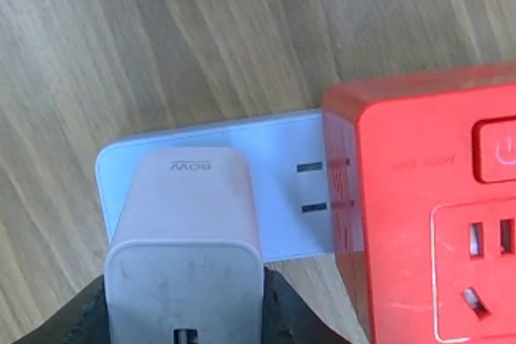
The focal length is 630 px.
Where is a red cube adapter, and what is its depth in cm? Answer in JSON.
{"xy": [489, 185], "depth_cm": 12.9}
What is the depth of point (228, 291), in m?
0.123
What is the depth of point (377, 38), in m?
0.206
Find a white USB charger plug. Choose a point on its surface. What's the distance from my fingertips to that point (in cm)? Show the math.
Where the fingertips would meet: pixel (189, 287), depth ≈ 14.9 cm
White USB charger plug: pixel (185, 265), depth ≈ 12.1 cm
Ahead = object depth - fingertip depth = 12.1 - 14.9 = -2.8 cm
Right of the fingertips ≈ 0.0 cm
Down from the fingertips ≈ -0.8 cm
Total distance = √(ahead² + right² + down²) = √((-2.8)² + 0.0² + (-0.8)²) = 2.9 cm
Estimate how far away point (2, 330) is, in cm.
23.5
